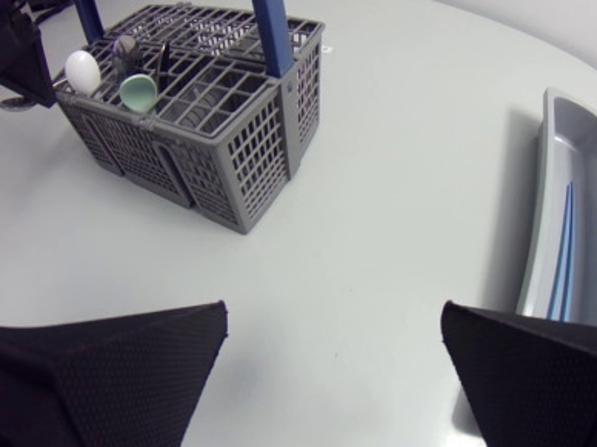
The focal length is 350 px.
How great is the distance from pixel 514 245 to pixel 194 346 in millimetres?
289

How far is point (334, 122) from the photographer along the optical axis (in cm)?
35.4

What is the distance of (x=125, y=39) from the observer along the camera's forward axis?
0.21 meters

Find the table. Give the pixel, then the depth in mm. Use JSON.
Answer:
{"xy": [383, 225], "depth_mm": 290}

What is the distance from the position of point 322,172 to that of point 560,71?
45.1cm

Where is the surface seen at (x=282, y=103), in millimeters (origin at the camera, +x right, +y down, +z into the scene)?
(-12, -82, 230)

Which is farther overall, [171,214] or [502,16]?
[502,16]

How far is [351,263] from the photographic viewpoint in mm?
276

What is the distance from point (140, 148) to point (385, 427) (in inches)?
10.88

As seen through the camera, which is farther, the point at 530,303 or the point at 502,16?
the point at 502,16

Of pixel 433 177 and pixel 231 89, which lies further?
pixel 433 177

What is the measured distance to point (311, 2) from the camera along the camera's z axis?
503 millimetres

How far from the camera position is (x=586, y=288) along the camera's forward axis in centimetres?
23.0

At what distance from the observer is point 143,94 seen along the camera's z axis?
20.3cm

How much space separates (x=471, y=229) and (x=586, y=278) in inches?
4.96

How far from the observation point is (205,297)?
0.27 metres

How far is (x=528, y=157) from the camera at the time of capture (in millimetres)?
320

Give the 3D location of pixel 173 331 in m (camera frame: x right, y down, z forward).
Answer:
(-0.030, 0.025, 0.075)
